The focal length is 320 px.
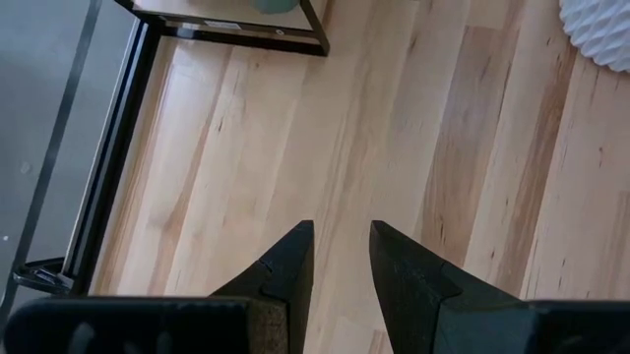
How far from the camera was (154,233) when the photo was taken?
13.23 inches

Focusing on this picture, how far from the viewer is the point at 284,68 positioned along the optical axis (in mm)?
319

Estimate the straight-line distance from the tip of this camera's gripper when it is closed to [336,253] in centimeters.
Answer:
18.3

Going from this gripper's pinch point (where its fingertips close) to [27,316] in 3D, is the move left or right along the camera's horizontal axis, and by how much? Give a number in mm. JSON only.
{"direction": "left", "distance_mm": 41}

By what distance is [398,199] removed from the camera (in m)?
0.28

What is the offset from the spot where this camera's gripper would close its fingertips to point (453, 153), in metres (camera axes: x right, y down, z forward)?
(0.106, -0.041, 0.161)

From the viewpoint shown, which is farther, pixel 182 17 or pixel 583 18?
pixel 182 17

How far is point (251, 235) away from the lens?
1.011 feet

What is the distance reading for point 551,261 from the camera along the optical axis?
0.24 meters

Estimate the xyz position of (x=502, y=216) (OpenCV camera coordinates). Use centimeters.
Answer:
(14.9, 3.0, 25.5)

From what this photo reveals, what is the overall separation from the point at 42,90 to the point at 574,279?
2.17 m

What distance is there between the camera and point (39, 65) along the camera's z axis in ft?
5.36

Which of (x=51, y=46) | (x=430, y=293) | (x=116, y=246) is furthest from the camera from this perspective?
(x=51, y=46)

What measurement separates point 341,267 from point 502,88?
0.21 m

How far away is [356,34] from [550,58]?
6.50 inches

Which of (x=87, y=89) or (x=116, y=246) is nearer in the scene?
(x=116, y=246)

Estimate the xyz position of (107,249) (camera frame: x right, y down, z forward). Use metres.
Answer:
(-0.231, 0.077, 0.349)

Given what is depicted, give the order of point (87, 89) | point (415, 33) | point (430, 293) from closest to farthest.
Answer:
point (430, 293)
point (415, 33)
point (87, 89)

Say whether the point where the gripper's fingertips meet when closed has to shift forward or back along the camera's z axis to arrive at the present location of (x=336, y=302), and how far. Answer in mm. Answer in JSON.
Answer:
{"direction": "forward", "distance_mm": 171}

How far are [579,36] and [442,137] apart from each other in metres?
0.12

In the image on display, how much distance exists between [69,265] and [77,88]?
161.7cm

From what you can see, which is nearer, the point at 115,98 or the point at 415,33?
the point at 415,33

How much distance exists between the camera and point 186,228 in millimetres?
327

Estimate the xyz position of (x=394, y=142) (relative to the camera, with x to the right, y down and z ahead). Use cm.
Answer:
(6.8, -3.4, 28.4)

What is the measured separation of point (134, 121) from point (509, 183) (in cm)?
38.1

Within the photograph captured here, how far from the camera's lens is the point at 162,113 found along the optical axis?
350mm

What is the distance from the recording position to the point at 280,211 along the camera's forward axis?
30.4 cm
